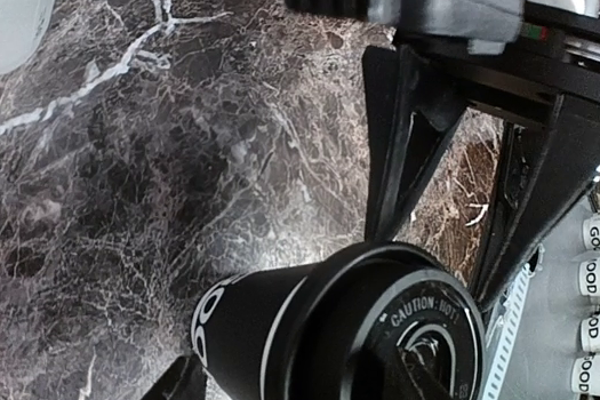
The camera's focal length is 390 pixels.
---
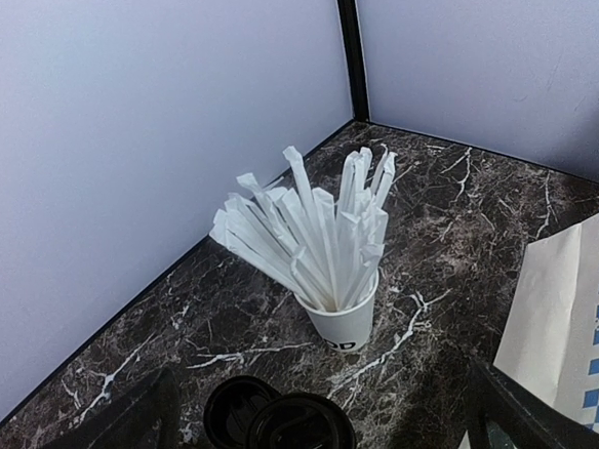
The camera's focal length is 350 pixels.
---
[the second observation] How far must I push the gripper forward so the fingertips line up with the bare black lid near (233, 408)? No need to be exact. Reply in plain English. About 15cm, forward only.
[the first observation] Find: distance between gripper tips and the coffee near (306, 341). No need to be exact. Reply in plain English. The coffee near (306, 341) is 1cm away.
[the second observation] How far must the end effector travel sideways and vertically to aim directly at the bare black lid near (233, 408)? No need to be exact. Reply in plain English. About 9cm left and 25cm down.
